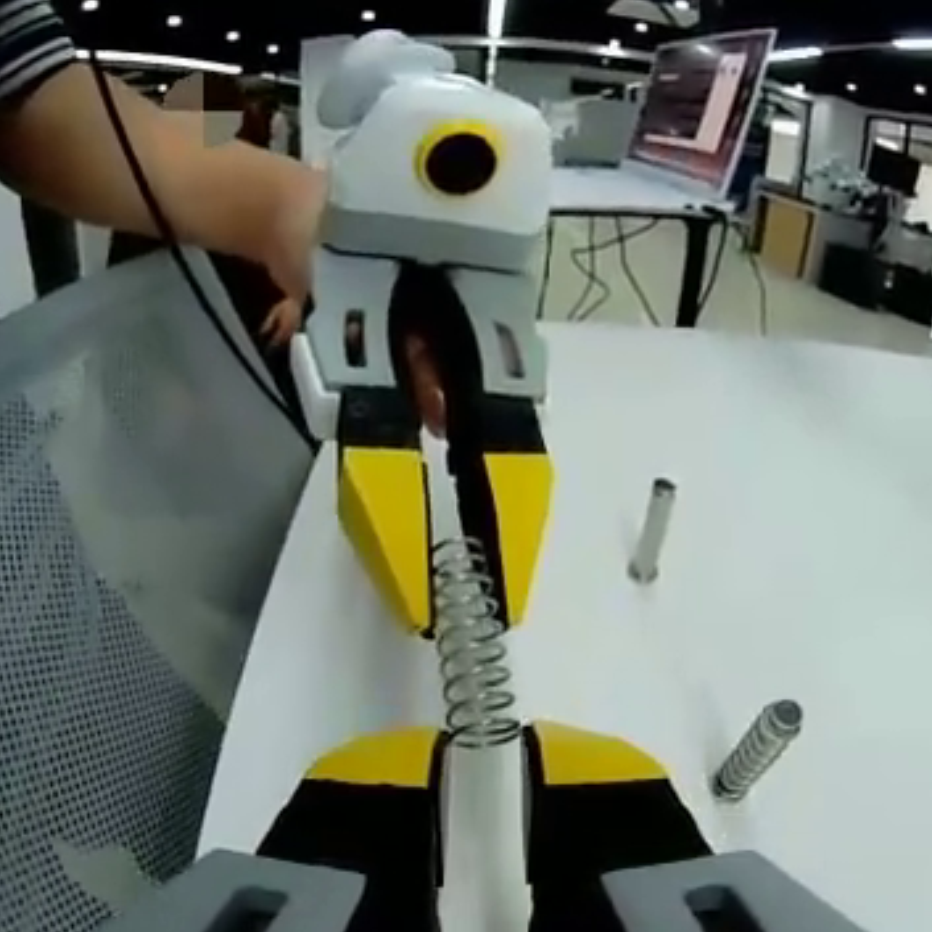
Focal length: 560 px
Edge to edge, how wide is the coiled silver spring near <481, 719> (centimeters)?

1.7cm

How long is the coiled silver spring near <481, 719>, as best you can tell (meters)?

0.053m

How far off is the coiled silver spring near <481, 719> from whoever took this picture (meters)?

0.126m

